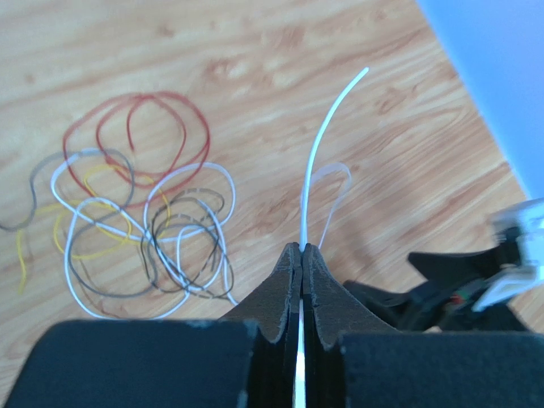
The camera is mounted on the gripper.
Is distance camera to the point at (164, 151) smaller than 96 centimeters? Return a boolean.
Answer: true
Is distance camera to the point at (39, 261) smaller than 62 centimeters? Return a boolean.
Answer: true
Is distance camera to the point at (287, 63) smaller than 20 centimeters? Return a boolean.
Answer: false
